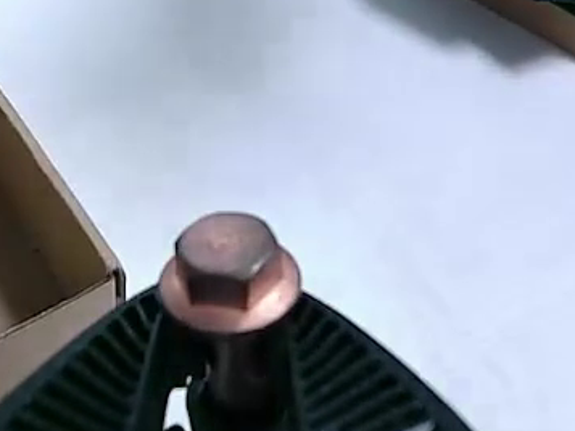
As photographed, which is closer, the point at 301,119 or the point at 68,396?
the point at 68,396

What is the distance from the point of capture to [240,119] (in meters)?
0.325

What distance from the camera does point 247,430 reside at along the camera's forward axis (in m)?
0.122

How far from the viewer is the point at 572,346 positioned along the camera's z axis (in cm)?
30.0

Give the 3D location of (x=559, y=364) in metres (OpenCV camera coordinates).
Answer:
(0.105, 0.057, 0.295)

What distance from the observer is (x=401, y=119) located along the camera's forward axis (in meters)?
0.345

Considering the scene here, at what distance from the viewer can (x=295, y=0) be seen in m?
0.374

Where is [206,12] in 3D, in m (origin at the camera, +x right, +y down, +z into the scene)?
(-0.040, -0.102, 0.357)

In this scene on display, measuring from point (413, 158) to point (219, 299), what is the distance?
234mm

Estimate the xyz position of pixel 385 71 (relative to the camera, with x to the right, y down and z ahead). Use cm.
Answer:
(4.9, -7.1, 36.1)

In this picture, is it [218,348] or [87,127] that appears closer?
[218,348]

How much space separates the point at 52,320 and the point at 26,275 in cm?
5.8

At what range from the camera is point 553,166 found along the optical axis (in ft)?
1.144

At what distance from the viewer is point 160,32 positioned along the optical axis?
1.124ft

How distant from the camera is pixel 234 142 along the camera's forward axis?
0.318 metres

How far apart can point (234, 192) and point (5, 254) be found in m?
0.093

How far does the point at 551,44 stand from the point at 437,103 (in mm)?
90

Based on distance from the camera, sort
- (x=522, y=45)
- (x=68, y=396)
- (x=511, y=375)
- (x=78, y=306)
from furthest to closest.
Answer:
(x=522, y=45) → (x=511, y=375) → (x=78, y=306) → (x=68, y=396)

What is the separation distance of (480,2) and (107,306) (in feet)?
0.926

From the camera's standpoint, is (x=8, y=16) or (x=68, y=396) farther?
(x=8, y=16)

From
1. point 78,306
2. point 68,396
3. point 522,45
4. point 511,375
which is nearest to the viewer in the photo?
point 68,396

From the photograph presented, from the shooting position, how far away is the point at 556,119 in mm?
367

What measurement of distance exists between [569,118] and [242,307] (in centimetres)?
30.1
